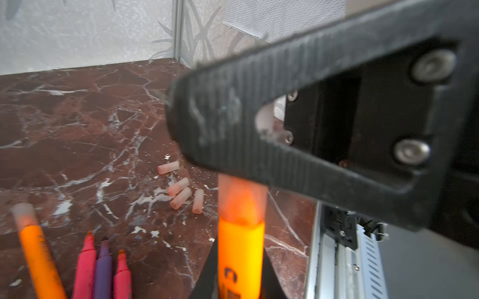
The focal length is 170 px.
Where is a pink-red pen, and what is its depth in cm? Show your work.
Location: (87, 258)
Endpoints: (77, 264), (94, 267)
Apparent size = sqrt((94 - 77)^2 + (267 - 264)^2) = 17 px
Real size: about 1.8 cm
Distance from the camera = focal length * real size / apparent size = 170 * 1.8 / 17 = 18.0 cm
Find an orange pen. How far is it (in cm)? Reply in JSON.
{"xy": [45, 278], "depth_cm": 16.9}
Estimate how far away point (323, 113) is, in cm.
7.2
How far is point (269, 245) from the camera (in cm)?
27.6
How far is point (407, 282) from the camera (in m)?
0.30
